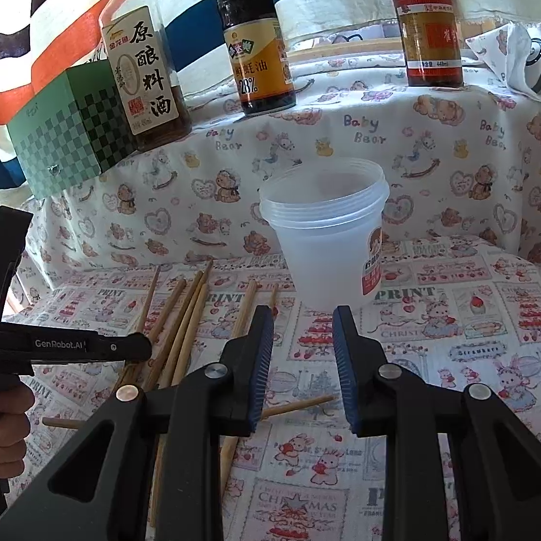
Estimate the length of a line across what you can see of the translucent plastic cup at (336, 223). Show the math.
True size ≈ 13.2 cm
Endpoints: (308, 162), (370, 298)
Size in pixels = sqrt((370 - 308)^2 + (298 - 162)^2) = 149 px
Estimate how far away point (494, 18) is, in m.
0.185
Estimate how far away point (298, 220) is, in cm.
19.1
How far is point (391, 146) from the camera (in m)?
0.250
